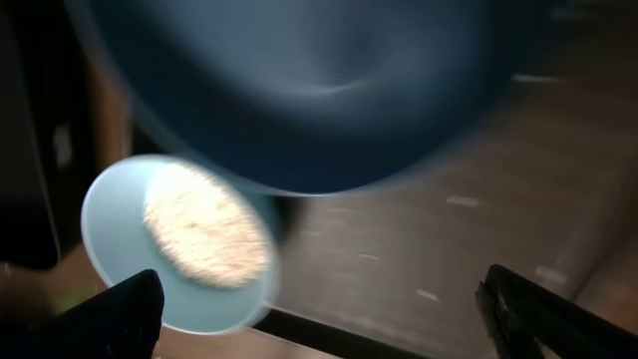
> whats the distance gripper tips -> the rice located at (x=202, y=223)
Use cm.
It's 14.4 cm.
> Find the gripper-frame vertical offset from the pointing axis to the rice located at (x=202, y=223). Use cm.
You'd move 4.7 cm down.
